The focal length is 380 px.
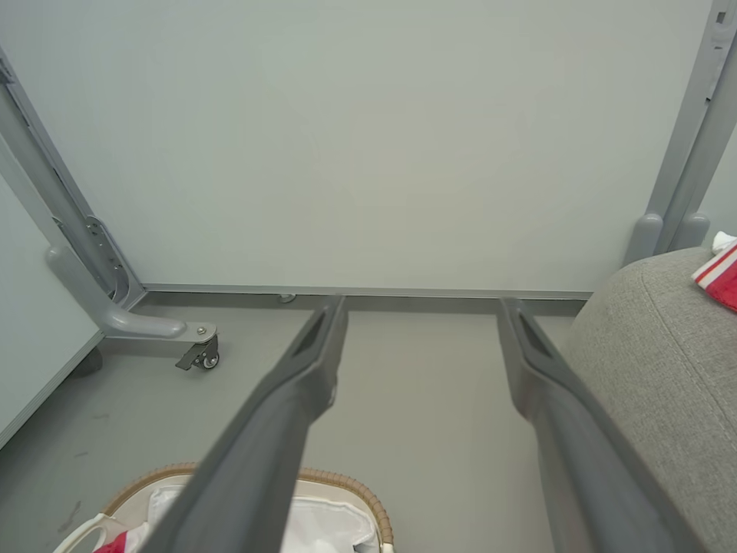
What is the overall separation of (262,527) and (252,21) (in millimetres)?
570

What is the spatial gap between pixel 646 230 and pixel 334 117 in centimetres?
49.9

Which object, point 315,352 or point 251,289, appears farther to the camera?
point 251,289

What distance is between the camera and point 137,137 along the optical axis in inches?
24.30

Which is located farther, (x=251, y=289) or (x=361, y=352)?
(x=251, y=289)

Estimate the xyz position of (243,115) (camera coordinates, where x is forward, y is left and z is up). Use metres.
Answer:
(0.564, 0.180, 0.234)

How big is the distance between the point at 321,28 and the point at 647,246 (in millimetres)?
570

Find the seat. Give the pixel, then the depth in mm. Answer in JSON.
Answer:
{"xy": [686, 399], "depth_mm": 215}

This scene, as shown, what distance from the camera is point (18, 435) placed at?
663 millimetres

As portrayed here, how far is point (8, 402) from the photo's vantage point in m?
0.57

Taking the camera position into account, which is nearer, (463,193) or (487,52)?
(487,52)

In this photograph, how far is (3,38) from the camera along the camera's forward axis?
1.813 ft

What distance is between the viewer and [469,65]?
0.46 meters

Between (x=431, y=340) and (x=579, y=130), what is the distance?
42.3cm

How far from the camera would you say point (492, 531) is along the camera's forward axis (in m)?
0.44

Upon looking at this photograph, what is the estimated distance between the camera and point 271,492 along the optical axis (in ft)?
0.22

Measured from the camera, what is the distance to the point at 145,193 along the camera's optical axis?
2.236 feet

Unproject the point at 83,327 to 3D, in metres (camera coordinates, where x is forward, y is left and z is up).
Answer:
(0.684, 0.488, -0.088)
